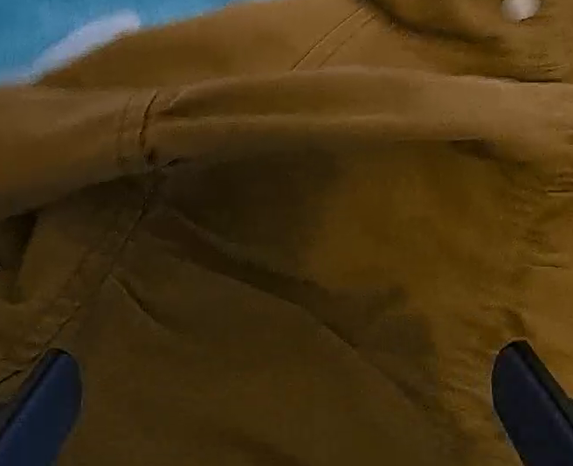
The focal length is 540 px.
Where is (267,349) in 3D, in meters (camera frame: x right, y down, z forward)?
(-0.005, 0.029, 0.131)

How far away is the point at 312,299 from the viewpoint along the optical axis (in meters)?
0.136

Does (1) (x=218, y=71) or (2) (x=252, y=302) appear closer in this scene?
(2) (x=252, y=302)

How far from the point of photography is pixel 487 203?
13.2 centimetres

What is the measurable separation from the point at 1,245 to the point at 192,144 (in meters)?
0.065

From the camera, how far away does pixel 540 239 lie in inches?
5.22

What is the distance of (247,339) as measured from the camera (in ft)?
0.433

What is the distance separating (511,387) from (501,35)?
156 mm

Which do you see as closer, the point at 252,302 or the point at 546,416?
the point at 546,416

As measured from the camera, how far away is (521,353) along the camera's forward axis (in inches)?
3.99

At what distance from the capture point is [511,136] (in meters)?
0.121

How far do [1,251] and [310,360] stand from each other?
0.297 ft

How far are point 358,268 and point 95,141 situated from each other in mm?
74

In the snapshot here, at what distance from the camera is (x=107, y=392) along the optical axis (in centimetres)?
12.0

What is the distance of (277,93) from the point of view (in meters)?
0.129

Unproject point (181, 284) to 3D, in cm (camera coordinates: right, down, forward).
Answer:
(-2.7, 1.3, 13.7)

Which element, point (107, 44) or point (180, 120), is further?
point (107, 44)
